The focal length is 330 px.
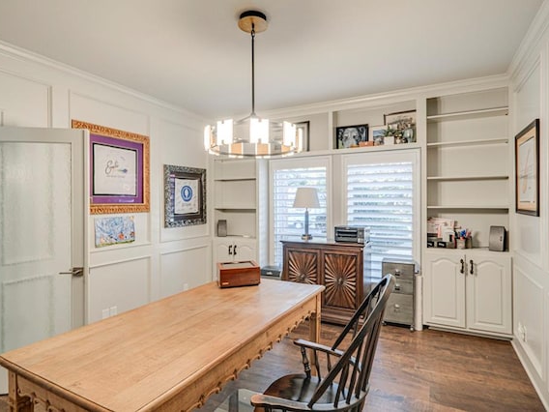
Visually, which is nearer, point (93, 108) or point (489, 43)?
point (489, 43)

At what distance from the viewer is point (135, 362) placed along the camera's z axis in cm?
129

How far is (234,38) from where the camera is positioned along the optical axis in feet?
8.24

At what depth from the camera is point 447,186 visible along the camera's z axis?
3.73m

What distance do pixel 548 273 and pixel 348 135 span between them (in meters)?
2.57

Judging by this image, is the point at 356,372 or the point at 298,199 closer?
the point at 356,372

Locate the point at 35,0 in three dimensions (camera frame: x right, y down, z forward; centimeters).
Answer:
(-147, -126, 206)

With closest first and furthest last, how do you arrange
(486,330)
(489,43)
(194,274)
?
1. (489,43)
2. (486,330)
3. (194,274)

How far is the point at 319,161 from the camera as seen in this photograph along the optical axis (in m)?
4.24

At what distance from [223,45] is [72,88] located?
5.17 feet

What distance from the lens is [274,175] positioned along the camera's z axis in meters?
4.56

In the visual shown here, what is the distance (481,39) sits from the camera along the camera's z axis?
2.53 metres

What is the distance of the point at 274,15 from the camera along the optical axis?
7.24ft

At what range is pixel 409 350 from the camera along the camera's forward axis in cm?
310

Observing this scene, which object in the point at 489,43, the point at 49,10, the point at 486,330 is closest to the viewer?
the point at 49,10

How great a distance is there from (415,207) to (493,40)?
1.73m

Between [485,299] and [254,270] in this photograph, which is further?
[485,299]

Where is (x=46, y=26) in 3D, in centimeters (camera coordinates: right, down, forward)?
(-160, -126, 236)

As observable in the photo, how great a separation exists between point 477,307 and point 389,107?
95.1 inches

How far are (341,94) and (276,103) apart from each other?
32.4 inches

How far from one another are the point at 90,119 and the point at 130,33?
1.22 m

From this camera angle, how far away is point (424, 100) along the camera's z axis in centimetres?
361

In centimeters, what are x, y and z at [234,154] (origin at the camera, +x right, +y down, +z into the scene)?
(-32, -42, 268)
